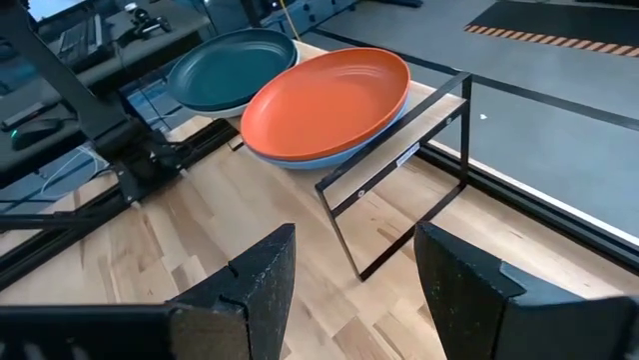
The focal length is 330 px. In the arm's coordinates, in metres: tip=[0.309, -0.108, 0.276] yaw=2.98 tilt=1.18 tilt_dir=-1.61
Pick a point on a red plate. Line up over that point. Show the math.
Red plate: at (329, 98)
Where the gripper would land: below the image
Error right in the image ≈ -0.038 m
Error up in the image ≈ 0.289 m
Image right, in the arm's axes = (cos(yaw), sin(yaw)) = (cos(2.98), sin(2.98)) = (-0.987, 0.161)
Image up, in the arm's axes = (-sin(yaw), cos(yaw)) = (-0.161, -0.987)
Move = error right × image right + error up × image up = -0.038 × (-0.987, 0.161) + 0.289 × (-0.161, -0.987) = (-0.009, -0.291) m
New position = tip + move = (0.309, -0.108) + (-0.009, -0.291) = (0.300, -0.399) m
Distance to move = √((-0.009)² + (-0.291)²) = 0.291 m
Lined up before the move (within 0.02 m)? 0.291 ≥ 0.02, so no
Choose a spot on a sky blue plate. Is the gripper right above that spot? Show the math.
Sky blue plate: at (318, 162)
Where the gripper would land: below the image
Error right in the image ≈ -0.049 m
Error up in the image ≈ 0.168 m
Image right, in the arm's axes = (cos(yaw), sin(yaw)) = (cos(2.98), sin(2.98)) = (-0.987, 0.161)
Image up, in the arm's axes = (-sin(yaw), cos(yaw)) = (-0.161, -0.987)
Move = error right × image right + error up × image up = -0.049 × (-0.987, 0.161) + 0.168 × (-0.161, -0.987) = (0.021, -0.174) m
New position = tip + move = (0.309, -0.108) + (0.021, -0.174) = (0.330, -0.282) m
Distance to move = √(0.021² + (-0.174)²) = 0.175 m
Lined up (within 0.02 m)? 0.175 ≥ 0.02, so no
